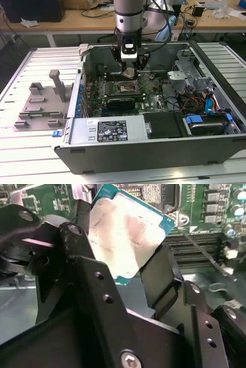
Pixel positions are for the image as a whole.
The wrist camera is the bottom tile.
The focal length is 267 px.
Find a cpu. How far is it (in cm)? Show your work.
Pixel: (127, 233)
Edges: (91, 208), (150, 255)
Size in pixels = √((150 - 91)² + (255 - 208)²) = 75 px
Actual size ≈ 4.4 cm
Depth = focal length × actual size / size in pixels = 267 × 4.4 / 75 = 15.7 cm
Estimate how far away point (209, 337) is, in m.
0.090
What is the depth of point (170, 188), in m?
0.224
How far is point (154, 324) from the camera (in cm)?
9.3
